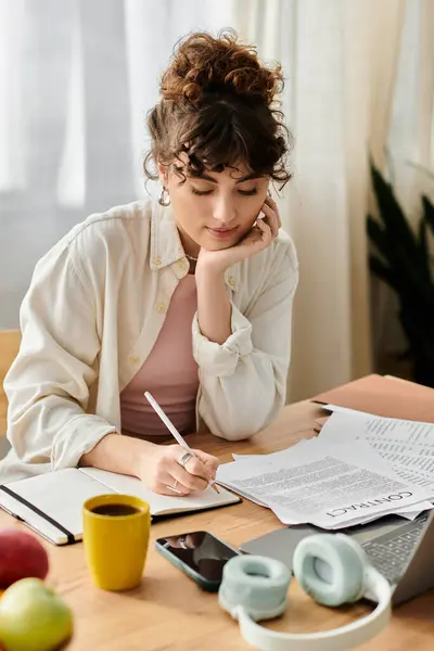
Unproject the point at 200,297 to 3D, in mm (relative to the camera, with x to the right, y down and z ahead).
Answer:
(-28, -46, 1470)

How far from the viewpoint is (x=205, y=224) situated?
55.4 inches

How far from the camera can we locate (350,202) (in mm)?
2662

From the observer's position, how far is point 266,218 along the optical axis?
1.53 metres

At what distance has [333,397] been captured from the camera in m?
1.68

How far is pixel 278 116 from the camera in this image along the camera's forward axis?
4.95 feet

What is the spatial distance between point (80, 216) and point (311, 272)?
0.78 meters

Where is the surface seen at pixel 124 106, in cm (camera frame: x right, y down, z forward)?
(-22, -51, 208)

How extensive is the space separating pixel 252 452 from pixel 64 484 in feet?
1.10

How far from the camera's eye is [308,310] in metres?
2.59

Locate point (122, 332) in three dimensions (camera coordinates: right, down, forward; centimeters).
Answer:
(-16, 1, 150)

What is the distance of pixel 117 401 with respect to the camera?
1.46 meters

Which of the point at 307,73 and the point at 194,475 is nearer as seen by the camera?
the point at 194,475

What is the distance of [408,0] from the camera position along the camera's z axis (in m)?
2.78

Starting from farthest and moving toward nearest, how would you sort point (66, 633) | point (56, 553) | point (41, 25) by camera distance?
1. point (41, 25)
2. point (56, 553)
3. point (66, 633)

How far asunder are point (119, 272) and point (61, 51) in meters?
0.74

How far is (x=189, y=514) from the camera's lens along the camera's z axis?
3.69 feet

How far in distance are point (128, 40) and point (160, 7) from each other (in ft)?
0.39

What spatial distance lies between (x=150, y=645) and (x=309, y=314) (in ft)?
6.00

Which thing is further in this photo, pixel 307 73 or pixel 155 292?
pixel 307 73

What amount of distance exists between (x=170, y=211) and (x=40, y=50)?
0.64m

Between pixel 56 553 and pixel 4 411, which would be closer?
pixel 56 553

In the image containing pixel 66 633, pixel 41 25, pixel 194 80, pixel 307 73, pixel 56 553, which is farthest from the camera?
pixel 307 73
